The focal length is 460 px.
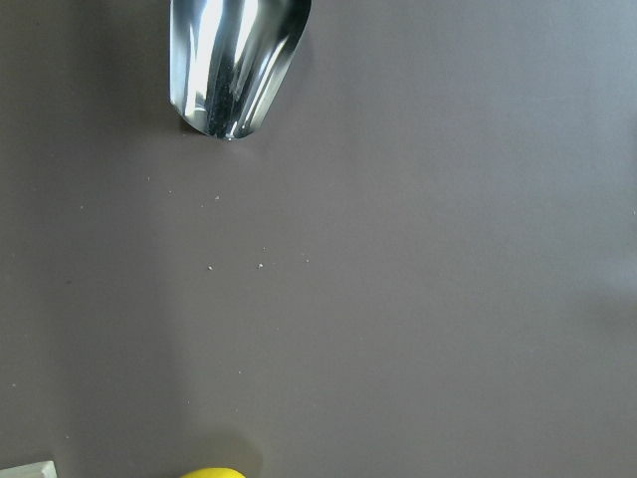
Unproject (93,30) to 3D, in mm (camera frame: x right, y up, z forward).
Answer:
(-171, 156, 346)

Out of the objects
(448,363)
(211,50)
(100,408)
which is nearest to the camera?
(211,50)

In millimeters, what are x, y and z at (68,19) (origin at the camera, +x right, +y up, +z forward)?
(-188, 163, 343)

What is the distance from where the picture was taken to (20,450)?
1.160 ft

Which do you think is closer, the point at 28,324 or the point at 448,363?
the point at 28,324

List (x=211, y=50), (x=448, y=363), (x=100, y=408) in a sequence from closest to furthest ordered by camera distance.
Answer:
(x=211, y=50)
(x=100, y=408)
(x=448, y=363)

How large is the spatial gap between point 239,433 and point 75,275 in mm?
180

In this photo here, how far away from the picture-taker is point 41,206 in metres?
0.348

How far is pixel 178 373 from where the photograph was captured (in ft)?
1.201

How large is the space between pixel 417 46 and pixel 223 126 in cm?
17.1

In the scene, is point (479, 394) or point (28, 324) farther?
point (479, 394)

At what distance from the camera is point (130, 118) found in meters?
0.352

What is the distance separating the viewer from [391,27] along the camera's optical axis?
373 mm

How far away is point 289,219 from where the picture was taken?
371 mm

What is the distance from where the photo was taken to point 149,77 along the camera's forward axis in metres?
0.353

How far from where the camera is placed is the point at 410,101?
1.241 feet

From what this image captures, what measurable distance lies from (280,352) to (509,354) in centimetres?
19.9

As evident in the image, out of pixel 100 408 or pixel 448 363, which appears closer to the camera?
pixel 100 408

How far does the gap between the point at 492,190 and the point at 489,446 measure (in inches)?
8.78

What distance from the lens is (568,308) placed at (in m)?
0.405

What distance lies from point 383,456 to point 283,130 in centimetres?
28.5

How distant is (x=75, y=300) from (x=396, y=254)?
256 mm

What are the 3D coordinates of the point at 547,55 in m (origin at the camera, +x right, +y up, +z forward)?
(0.194, 0.155, 0.391)
